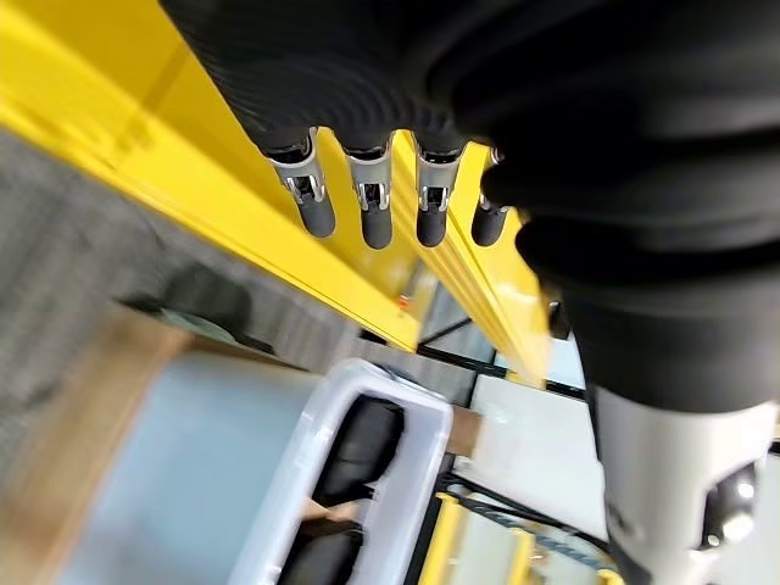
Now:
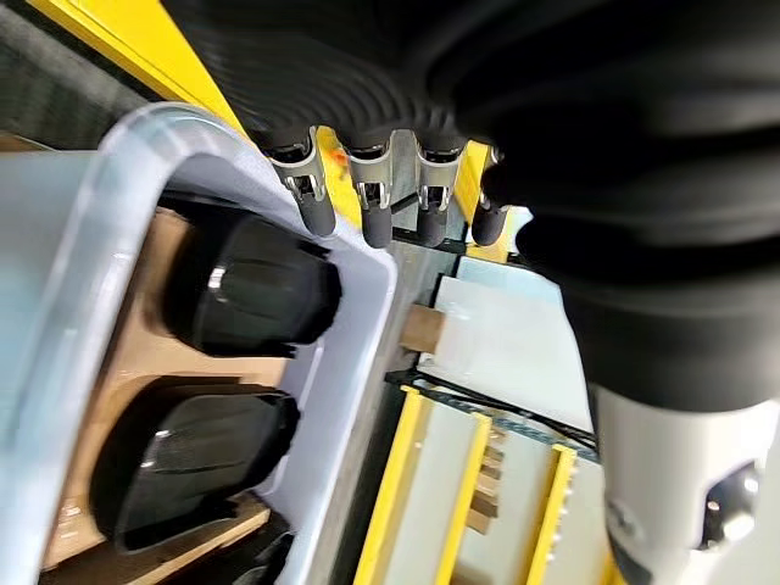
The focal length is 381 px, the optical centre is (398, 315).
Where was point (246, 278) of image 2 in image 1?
[349, 440]
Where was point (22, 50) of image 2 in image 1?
[191, 255]
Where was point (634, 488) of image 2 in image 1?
on the gripper
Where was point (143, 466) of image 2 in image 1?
out of view
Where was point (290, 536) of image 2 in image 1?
out of view
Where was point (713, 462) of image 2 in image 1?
on the gripper
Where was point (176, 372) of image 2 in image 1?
[299, 514]
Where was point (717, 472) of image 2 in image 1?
on the gripper
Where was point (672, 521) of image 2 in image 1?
on the gripper
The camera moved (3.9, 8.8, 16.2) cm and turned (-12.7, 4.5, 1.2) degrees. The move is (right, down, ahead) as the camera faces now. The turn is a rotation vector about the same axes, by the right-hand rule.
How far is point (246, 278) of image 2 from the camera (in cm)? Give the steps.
Same point in image 1: (349, 440)
Lens distortion: small
With the camera's turn undone = (349, 440) rotated by (12.7, -4.5, -1.2) degrees = (323, 354)
Shift in x = 323 - 246 = 77 px
Pixels from centre = 323 - 398 = -75 px
Depth = (focal length * move right - pixels from centre * move ahead) / shift = (381 * 3.9 - (-75) * 16.2) / 77 = (1485.9 - (-1215)) / 77 = 2700.9 / 77 = 35.1 cm
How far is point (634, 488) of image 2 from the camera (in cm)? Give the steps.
Same point in image 1: it moves with the camera, so can't triangulate
Depth ~ 7.0 cm
